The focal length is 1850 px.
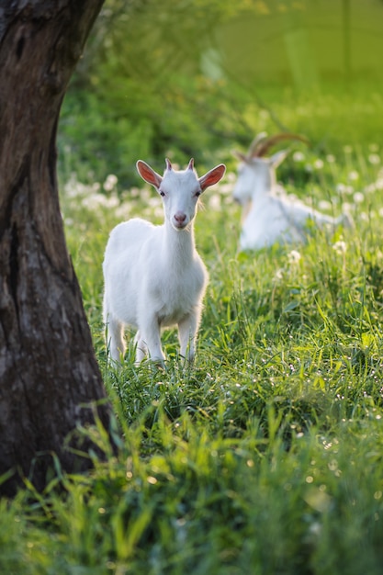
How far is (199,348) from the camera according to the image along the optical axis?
33.3 feet

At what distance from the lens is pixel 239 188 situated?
17.0 meters

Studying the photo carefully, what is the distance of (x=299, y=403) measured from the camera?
7.72 metres

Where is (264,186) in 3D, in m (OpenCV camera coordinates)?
(0.65, -0.92, 16.70)

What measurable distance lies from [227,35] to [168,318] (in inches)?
1145

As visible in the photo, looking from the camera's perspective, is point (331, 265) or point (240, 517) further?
point (331, 265)

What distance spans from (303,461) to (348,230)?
7.19m

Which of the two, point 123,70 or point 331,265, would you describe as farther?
point 123,70

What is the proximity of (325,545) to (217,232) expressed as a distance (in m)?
10.9

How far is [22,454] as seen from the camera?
6.64 metres

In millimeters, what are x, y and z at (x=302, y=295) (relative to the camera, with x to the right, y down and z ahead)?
(662, 46, 11023)

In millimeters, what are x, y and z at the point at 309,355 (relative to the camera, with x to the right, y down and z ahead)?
(561, 324, 8758)

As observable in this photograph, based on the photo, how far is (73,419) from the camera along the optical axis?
679 cm

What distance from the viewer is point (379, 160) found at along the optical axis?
71.7 feet

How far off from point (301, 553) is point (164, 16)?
19.5 m

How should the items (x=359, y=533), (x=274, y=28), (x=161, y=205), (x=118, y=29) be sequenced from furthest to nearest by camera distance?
(x=274, y=28) → (x=118, y=29) → (x=161, y=205) → (x=359, y=533)

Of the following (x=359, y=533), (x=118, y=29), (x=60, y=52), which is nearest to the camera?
(x=359, y=533)

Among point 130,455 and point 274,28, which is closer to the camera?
point 130,455

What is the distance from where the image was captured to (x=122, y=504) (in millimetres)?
5758

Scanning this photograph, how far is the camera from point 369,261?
458 inches

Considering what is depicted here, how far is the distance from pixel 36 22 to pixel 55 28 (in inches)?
3.4

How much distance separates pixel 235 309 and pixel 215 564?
505 cm

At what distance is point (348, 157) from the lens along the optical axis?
22531 mm
